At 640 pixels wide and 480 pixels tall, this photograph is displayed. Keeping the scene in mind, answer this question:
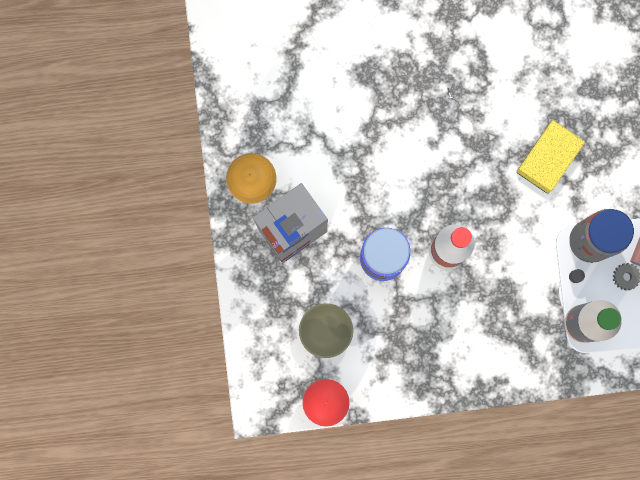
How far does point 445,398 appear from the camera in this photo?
6.735ft

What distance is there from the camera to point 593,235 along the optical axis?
1754 mm

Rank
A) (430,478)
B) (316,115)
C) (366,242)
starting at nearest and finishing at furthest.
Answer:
1. (366,242)
2. (316,115)
3. (430,478)

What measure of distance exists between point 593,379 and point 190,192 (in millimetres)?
1058

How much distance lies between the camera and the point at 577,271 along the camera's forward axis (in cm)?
187.2

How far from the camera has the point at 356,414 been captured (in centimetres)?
205.1

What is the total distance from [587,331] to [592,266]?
6.67 inches

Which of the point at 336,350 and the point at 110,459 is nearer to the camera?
the point at 336,350

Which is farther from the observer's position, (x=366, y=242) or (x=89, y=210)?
(x=89, y=210)

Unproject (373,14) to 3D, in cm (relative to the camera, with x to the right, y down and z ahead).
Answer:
(9.1, -38.5, 212.1)

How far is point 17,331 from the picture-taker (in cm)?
270.5

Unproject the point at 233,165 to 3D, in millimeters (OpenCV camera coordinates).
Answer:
(-141, -122, 2031)

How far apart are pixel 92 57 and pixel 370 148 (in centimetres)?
92.9

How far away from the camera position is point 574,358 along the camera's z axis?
2.059 meters

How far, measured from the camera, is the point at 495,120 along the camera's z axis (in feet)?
6.892

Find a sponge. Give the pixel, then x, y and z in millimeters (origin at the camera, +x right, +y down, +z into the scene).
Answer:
(550,157), at (381, -136, 2055)

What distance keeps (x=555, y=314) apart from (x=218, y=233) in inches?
22.75

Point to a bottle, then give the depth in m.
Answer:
[593, 321], 1.737 m

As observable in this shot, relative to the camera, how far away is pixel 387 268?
1.941 metres
